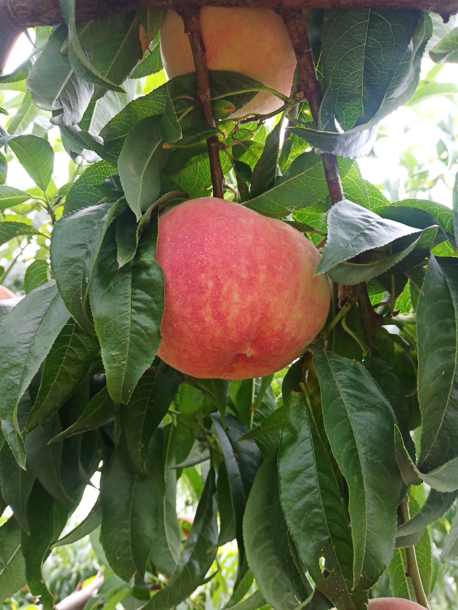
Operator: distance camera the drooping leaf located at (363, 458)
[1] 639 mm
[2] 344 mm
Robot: 2
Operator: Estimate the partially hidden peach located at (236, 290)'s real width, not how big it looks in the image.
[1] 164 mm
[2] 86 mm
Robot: 2
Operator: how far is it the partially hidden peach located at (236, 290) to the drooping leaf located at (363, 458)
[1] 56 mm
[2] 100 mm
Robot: 2
